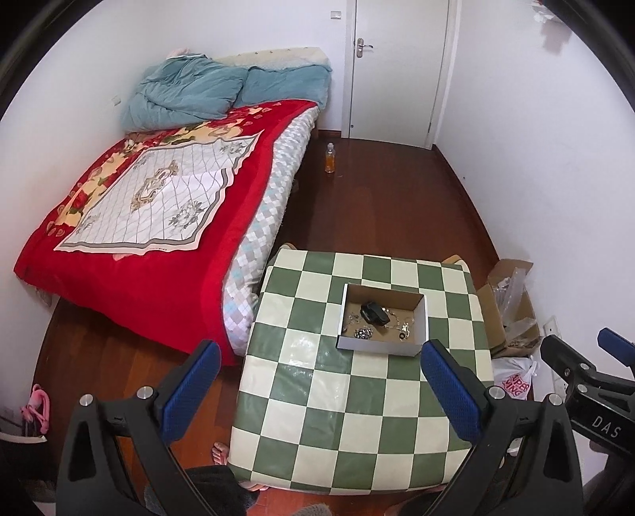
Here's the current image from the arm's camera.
(1) I want to know how far the bottle at (330, 158) is from the camera. Say it as you would aloud.
Solution: sixty-three inches
(2) Measure the red blanket at (152, 291) to the bottle at (330, 158), straight line. Say it as you would aloud.
Solution: fifty-eight inches
(3) how far away is the shallow cardboard box at (380, 347) from the camera in this shot
Say it as you would aloud.
Solution: eighteen inches
(4) Which one is closer up, the red blanket at (152, 291) or the door at (397, 67)?
Solution: the red blanket
(5) From the camera's point of view, how much farther is the green-and-cream checkered table at (357, 401) than the spot at (142, 407)? Say it as you would aloud.
Solution: fourteen inches
